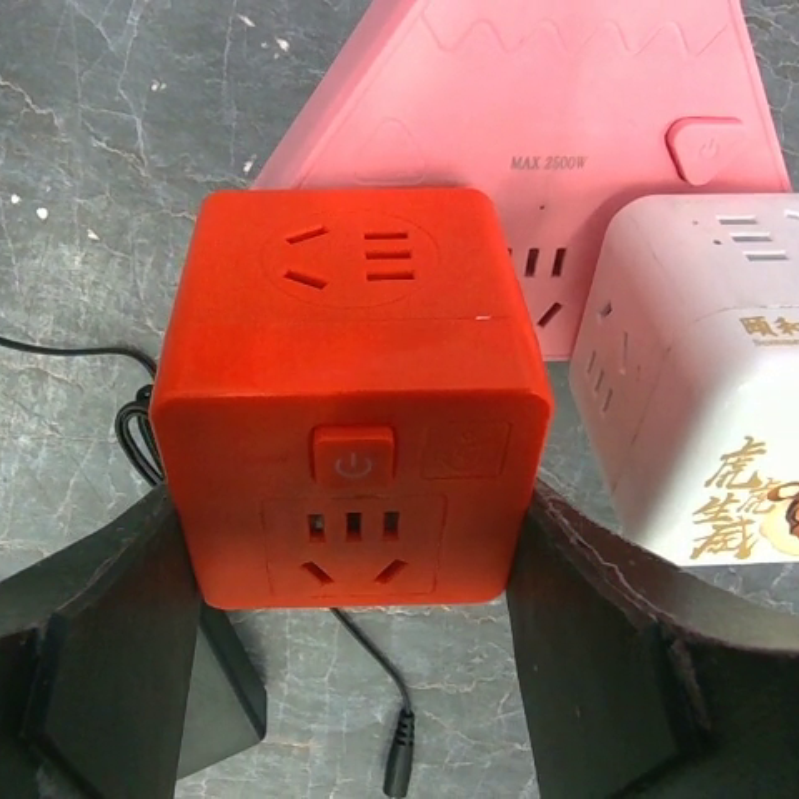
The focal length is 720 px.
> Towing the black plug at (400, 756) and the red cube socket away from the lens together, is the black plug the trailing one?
no
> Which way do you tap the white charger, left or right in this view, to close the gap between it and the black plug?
left
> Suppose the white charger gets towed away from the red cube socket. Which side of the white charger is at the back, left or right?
left
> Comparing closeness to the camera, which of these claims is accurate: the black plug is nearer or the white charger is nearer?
the white charger is nearer
